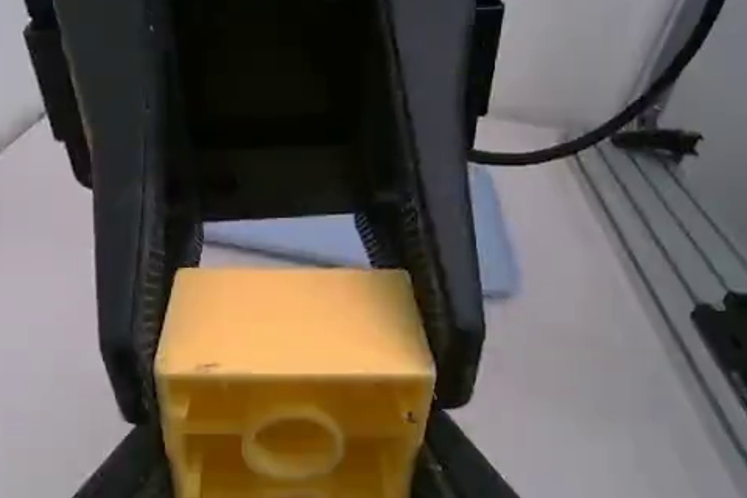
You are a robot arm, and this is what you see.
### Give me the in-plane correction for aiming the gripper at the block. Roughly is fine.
right: 0.00 m, then up: 0.03 m

